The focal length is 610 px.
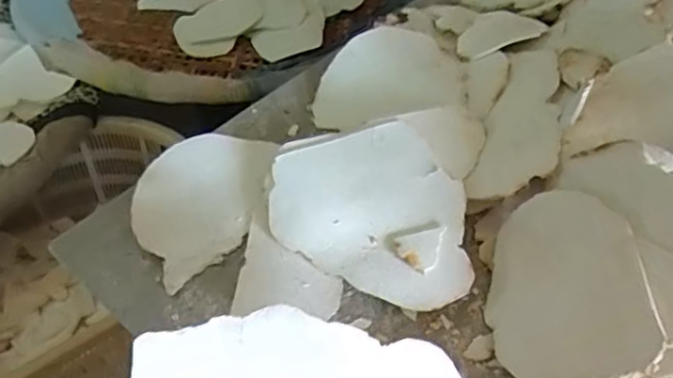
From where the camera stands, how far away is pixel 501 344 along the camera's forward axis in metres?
0.41

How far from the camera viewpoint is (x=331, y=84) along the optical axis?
1.998 feet

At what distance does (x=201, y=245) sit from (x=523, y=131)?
10.78 inches

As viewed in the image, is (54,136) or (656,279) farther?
(54,136)

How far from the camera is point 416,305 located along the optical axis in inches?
17.20

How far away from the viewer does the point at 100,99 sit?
106.1cm

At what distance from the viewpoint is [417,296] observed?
17.20 inches

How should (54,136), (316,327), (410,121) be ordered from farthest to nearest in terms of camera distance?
(54,136), (410,121), (316,327)

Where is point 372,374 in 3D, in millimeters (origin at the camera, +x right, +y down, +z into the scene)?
(19, 96, 315)

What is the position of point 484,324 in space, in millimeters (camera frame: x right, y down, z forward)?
(105, 96, 435)

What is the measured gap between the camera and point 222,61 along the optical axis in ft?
3.70

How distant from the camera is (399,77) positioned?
23.10 inches

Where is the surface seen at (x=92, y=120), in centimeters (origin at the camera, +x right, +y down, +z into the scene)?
(-41.8, -11.7, 104.9)

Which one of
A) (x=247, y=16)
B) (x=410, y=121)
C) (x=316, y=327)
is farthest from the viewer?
(x=247, y=16)

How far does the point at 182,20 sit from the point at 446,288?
3.106 ft

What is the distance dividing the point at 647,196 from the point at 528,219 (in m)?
0.08

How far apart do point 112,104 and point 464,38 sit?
68.6 cm

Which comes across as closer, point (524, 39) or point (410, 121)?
point (410, 121)

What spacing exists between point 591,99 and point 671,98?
5.5 centimetres

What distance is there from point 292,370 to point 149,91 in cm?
85.0

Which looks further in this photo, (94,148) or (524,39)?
(94,148)

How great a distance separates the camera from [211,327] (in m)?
0.32

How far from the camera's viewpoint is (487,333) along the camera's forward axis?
431 mm
